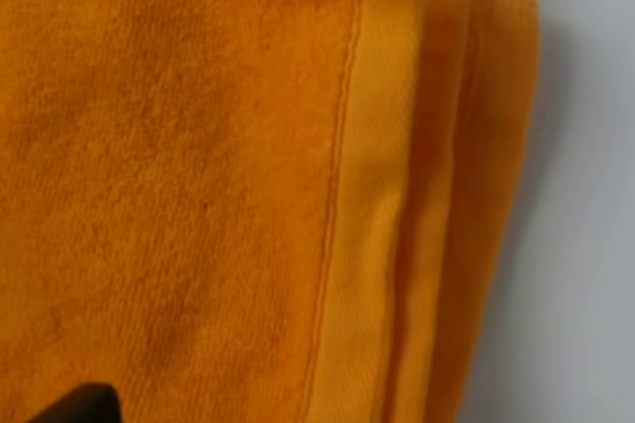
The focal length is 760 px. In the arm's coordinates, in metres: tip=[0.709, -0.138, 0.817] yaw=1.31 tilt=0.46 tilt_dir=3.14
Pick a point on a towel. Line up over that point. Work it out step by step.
Towel: pixel (235, 161)
Going straight down, the gripper lands at: (426, 350)
Error right in the picture ≈ -0.047 m
Error up in the picture ≈ 0.044 m
Picture right, in the arm's axes = (cos(yaw), sin(yaw)) = (cos(1.31), sin(1.31)) = (0.258, 0.966)
Picture up, in the arm's axes = (-sin(yaw), cos(yaw)) = (-0.966, 0.258)
Move = error right × picture right + error up × picture up = -0.047 × (0.258, 0.966) + 0.044 × (-0.966, 0.258) = (-0.055, -0.034) m
New position = tip + move = (0.709, -0.138) + (-0.055, -0.034) = (0.654, -0.172) m
Distance to move = √((-0.055)² + (-0.034)²) = 0.065 m
Lined up to begin with (within 0.02 m)? 0.065 ≥ 0.02, so no
